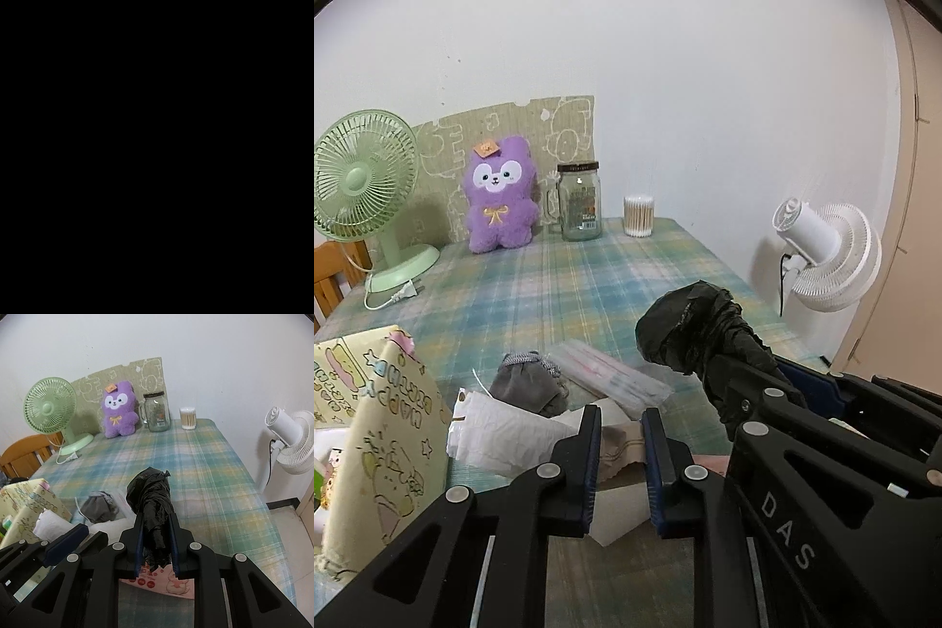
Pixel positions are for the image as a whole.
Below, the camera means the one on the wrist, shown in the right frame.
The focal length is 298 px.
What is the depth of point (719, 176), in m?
0.595
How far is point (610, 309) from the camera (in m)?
0.335
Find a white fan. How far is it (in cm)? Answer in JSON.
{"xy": [828, 256], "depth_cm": 53.7}
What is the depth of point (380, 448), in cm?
10.3
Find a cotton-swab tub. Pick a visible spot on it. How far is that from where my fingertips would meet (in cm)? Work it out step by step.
Where the fingertips would meet: pixel (618, 415), depth ≈ 13.1 cm
Cotton-swab tub: pixel (640, 216), depth ≈ 50.3 cm
Forward = object depth - fingertip depth = 50.3 - 13.1 = 37.2 cm
Right of the fingertips ≈ 3.9 cm
Down from the fingertips ≈ -25.5 cm
Total distance = sqrt(forward^2 + right^2 + down^2) = sqrt(37.2^2 + 3.9^2 + (-25.5)^2) = 45.3 cm
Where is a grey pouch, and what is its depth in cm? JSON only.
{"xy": [526, 387], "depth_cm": 20.1}
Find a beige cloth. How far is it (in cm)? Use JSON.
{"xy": [622, 442], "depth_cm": 11.0}
